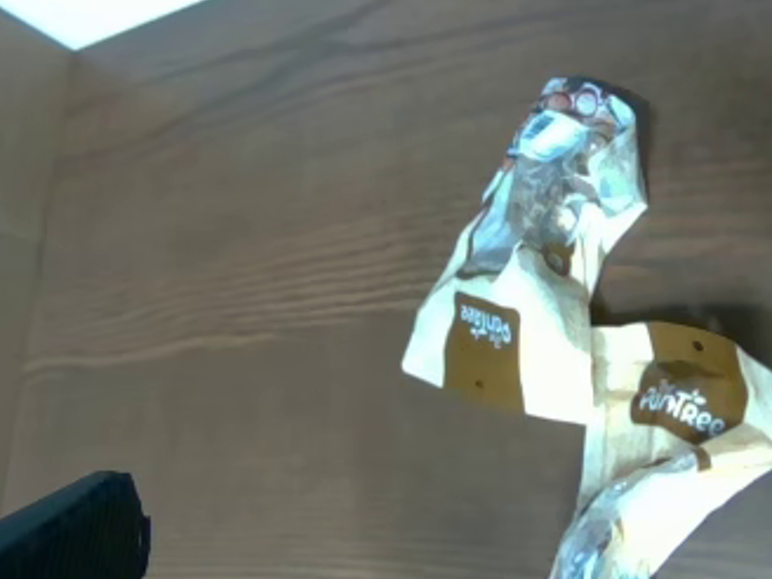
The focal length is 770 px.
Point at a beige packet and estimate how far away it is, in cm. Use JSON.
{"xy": [502, 340], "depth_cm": 45.8}
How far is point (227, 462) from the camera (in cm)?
56.9
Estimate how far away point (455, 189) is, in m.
0.56
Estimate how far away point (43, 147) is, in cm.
76.2
